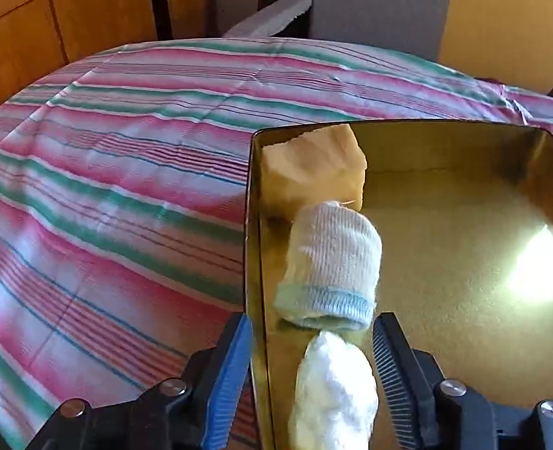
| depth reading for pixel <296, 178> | 211 mm. |
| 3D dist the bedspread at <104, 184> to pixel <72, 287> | 114 mm. |
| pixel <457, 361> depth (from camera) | 175 mm. |
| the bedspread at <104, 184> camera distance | 305 mm. |
